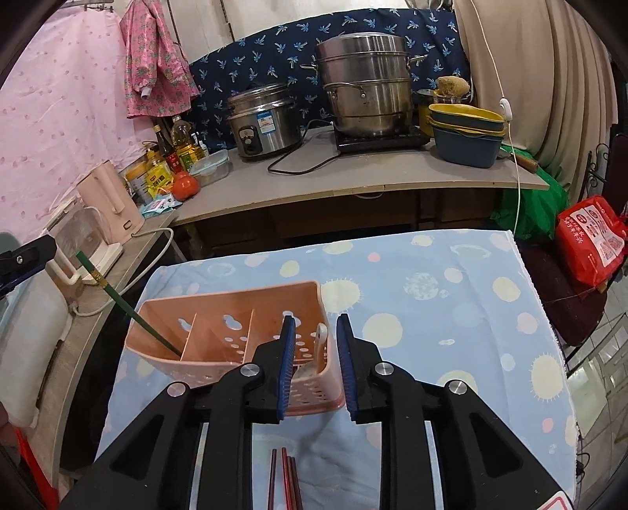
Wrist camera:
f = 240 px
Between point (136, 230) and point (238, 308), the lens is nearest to point (238, 308).
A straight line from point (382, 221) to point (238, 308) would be 59.6 centimeters long.
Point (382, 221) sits 70.9 centimeters from the camera.
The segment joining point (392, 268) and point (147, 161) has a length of 92.7 centimeters.
